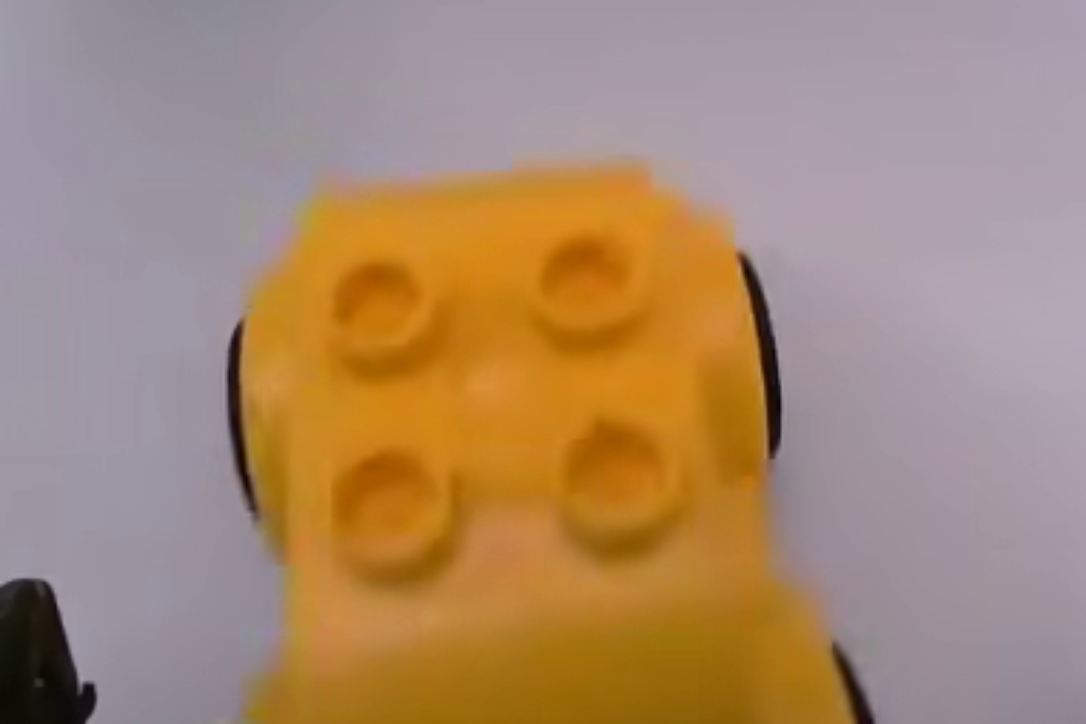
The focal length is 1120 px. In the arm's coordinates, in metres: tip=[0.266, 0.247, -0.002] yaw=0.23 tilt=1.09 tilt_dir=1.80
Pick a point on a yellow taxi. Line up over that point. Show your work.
Yellow taxi: at (523, 420)
Going straight down, the gripper lands at: (616, 639)
Error right in the picture ≈ -0.007 m
Error up in the picture ≈ 0.011 m
Picture right, in the arm's axes = (cos(yaw), sin(yaw)) = (cos(0.23), sin(0.23)) = (0.974, 0.228)
Picture up, in the arm's axes = (-sin(yaw), cos(yaw)) = (-0.228, 0.974)
Move = error right × picture right + error up × picture up = -0.007 × (0.974, 0.228) + 0.011 × (-0.228, 0.974) = (-0.009, 0.009) m
New position = tip + move = (0.266, 0.247) + (-0.009, 0.009) = (0.257, 0.256) m
Distance to move = √((-0.009)² + 0.009²) = 0.013 m
Lined up before moving (within 0.02 m)? 0.013 < 0.02, so yes
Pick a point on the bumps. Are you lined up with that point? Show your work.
Bumps: at (391, 511)
Going straight down, the gripper lands at: (616, 639)
Error right in the picture ≈ -0.017 m
Error up in the picture ≈ 0.004 m
Picture right, in the arm's axes = (cos(yaw), sin(yaw)) = (cos(0.23), sin(0.23)) = (0.974, 0.228)
Picture up, in the arm's axes = (-sin(yaw), cos(yaw)) = (-0.228, 0.974)
Move = error right × picture right + error up × picture up = -0.017 × (0.974, 0.228) + 0.004 × (-0.228, 0.974) = (-0.017, 0.000) m
New position = tip + move = (0.266, 0.247) + (-0.017, 0.000) = (0.249, 0.247) m
Distance to move = √((-0.017)² + 0.000²) = 0.017 m
Lined up (within 0.02 m)? 0.017 < 0.02, so yes
